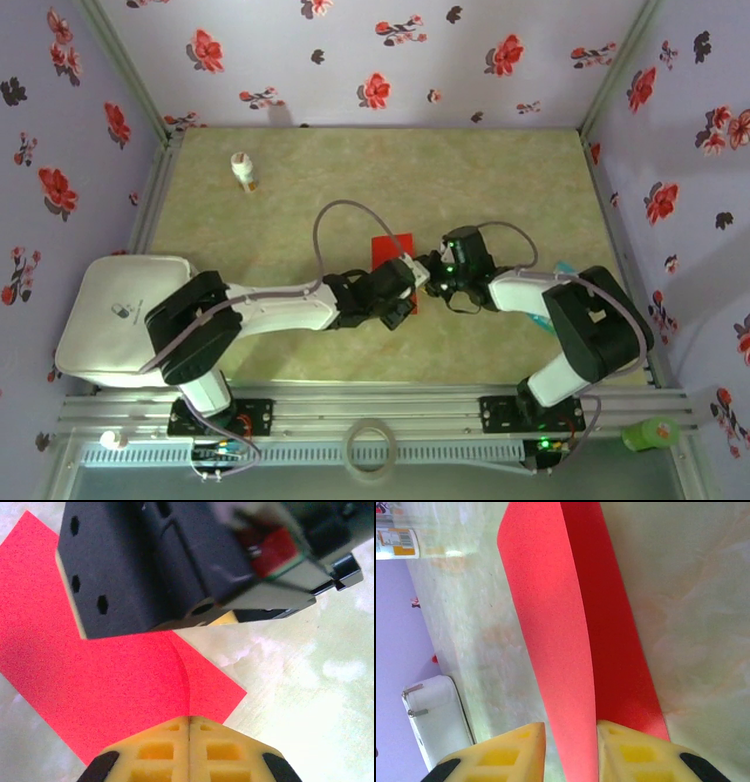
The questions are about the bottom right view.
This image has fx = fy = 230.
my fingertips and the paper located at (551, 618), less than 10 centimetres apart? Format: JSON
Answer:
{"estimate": true}
